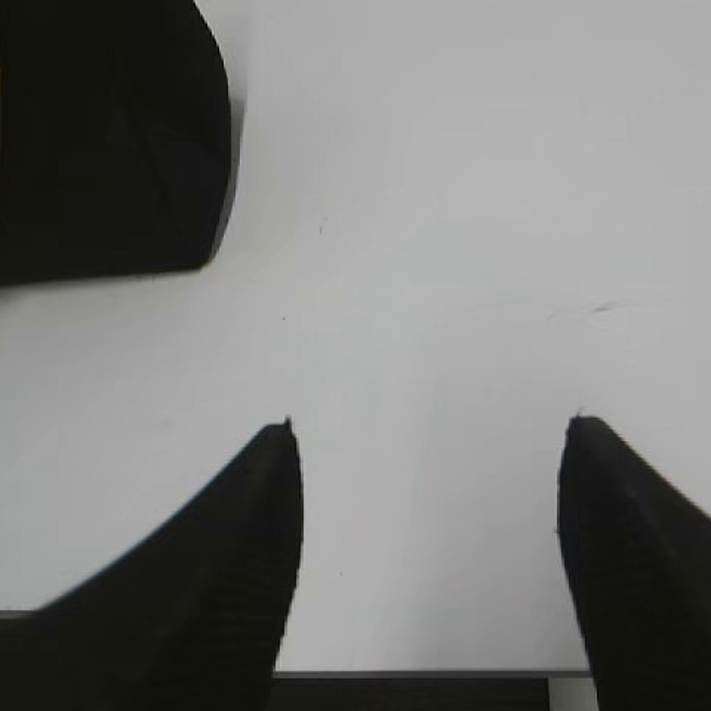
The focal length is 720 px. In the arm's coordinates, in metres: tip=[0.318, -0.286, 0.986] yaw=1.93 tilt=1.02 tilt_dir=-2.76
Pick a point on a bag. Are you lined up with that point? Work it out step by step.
Bag: pixel (104, 148)
Where the gripper would land if lowered vertically: (447, 681)
Gap right in the picture: about -0.156 m
Gap up in the picture: about 0.220 m
Picture right, in the arm's axes = (cos(yaw), sin(yaw)) = (cos(1.93), sin(1.93)) = (-0.352, 0.936)
Picture up, in the arm's axes = (-sin(yaw), cos(yaw)) = (-0.936, -0.352)
Move = gap right * picture right + gap up * picture up = -0.156 * (-0.352, 0.936) + 0.220 * (-0.936, -0.352) = (-0.151, -0.223) m
New position = tip + move = (0.318, -0.286) + (-0.151, -0.223) = (0.167, -0.509) m
Distance to move = sqrt((-0.151)^2 + (-0.223)^2) = 0.269 m
Lined up (within 0.02 m)? 0.269 >= 0.02, so no
